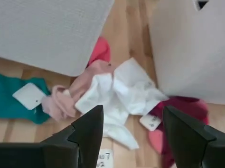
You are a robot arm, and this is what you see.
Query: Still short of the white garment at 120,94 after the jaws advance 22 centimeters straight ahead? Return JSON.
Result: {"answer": false}
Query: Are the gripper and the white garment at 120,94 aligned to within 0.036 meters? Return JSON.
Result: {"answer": false}
